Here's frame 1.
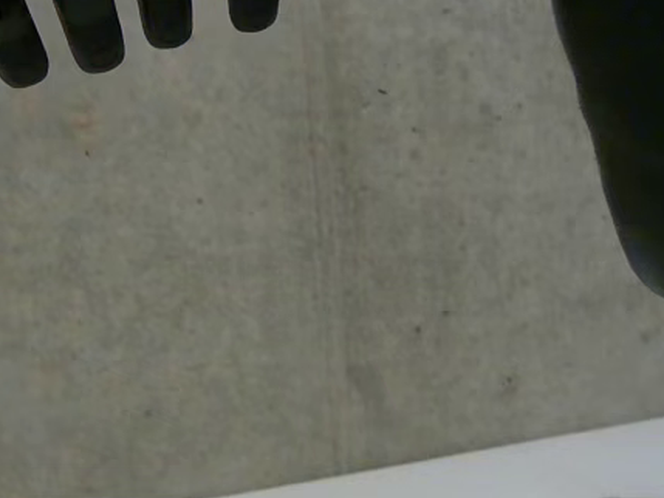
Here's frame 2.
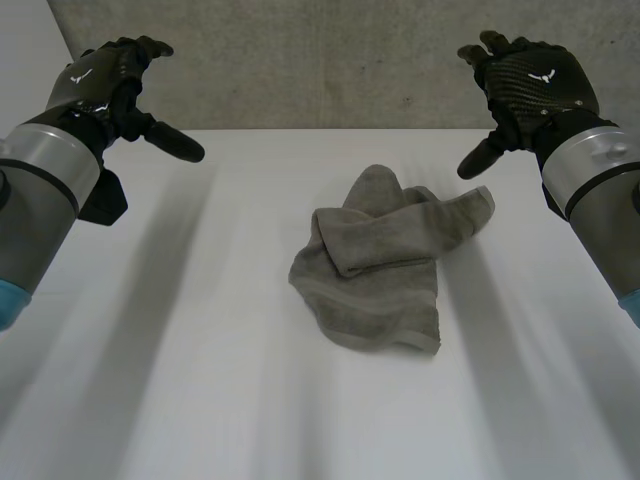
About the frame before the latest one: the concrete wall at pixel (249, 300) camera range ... 25.5 inches
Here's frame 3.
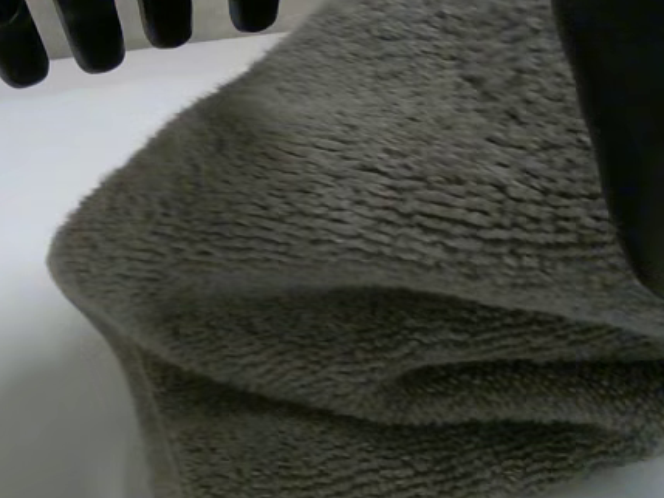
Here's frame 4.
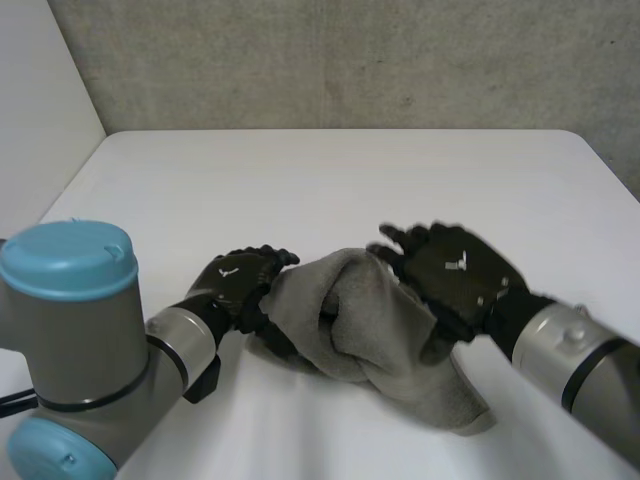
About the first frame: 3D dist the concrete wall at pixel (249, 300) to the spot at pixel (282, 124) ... 7.6 inches
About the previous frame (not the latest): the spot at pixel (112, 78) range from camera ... 24.3 inches
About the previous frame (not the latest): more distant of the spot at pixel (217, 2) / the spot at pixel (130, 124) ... the spot at pixel (217, 2)
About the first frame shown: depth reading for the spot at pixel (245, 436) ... 25.7 inches
